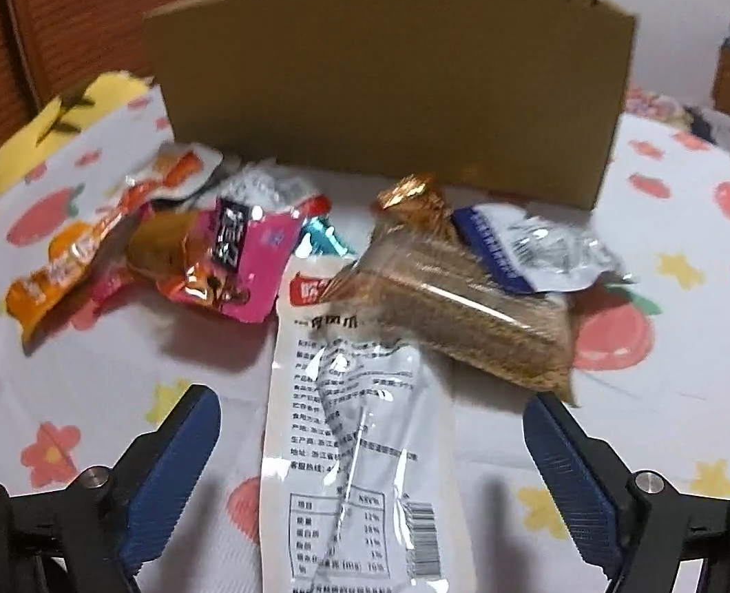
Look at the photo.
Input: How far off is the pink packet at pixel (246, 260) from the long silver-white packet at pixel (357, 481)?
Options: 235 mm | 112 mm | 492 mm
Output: 112 mm
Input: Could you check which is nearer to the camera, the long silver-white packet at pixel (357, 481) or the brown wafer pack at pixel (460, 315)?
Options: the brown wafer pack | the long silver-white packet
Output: the long silver-white packet
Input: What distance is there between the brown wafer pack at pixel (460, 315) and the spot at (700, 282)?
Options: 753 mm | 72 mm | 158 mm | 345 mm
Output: 158 mm
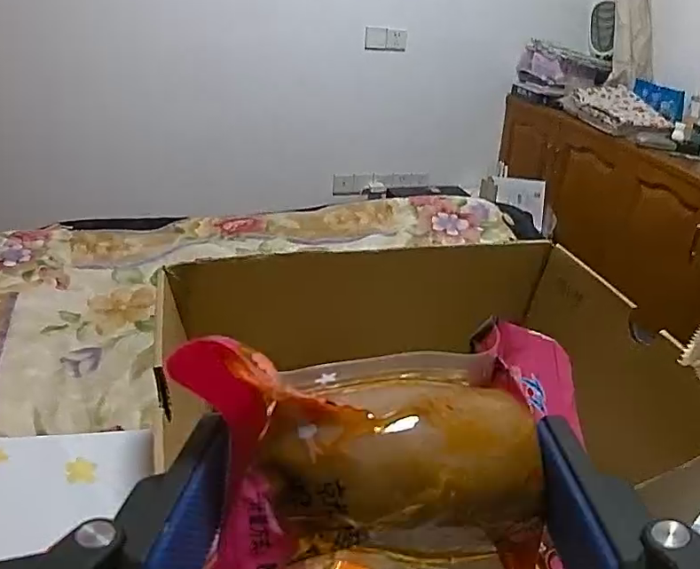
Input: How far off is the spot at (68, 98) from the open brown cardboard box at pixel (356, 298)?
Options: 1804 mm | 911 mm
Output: 1804 mm
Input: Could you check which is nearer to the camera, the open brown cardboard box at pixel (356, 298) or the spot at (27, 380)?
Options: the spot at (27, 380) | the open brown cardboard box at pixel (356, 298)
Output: the open brown cardboard box at pixel (356, 298)
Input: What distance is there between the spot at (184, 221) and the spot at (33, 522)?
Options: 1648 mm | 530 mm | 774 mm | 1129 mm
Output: 1129 mm
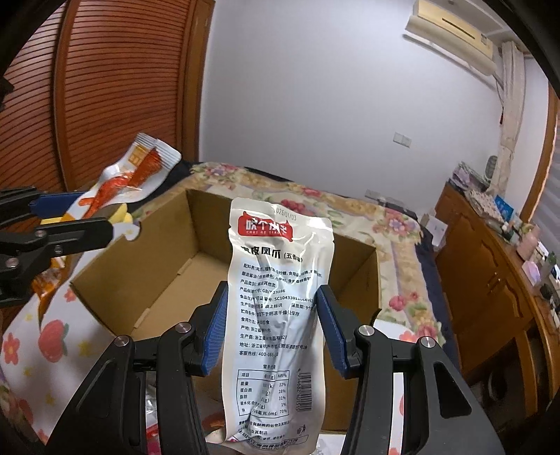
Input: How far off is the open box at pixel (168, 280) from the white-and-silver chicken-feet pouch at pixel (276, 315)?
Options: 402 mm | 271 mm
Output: 271 mm
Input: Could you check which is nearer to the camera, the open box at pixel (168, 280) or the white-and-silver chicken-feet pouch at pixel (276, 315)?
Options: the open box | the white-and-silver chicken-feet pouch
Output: the white-and-silver chicken-feet pouch
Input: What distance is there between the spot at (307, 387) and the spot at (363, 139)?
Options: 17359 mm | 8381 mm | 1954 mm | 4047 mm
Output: 1954 mm
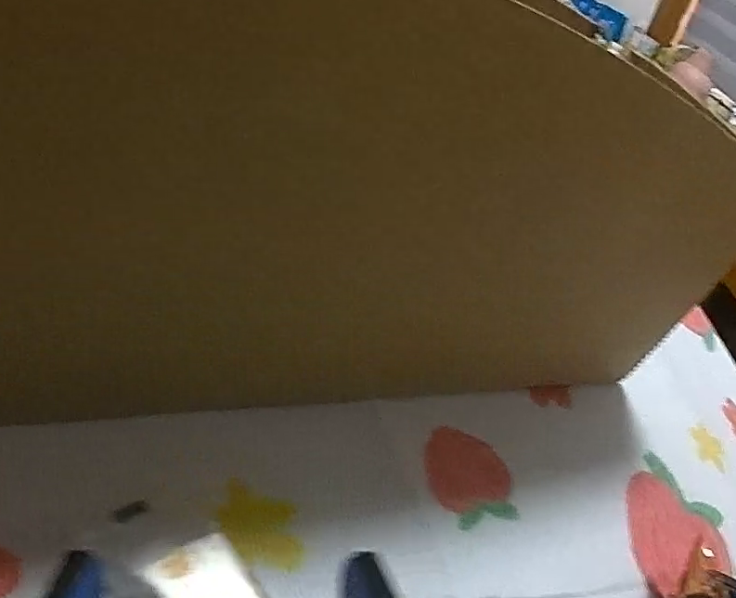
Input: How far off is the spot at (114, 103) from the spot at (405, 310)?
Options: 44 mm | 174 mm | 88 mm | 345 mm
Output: 88 mm
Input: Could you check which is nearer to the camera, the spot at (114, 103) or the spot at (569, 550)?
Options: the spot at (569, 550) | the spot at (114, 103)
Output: the spot at (114, 103)
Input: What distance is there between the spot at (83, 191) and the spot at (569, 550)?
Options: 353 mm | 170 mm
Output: 170 mm
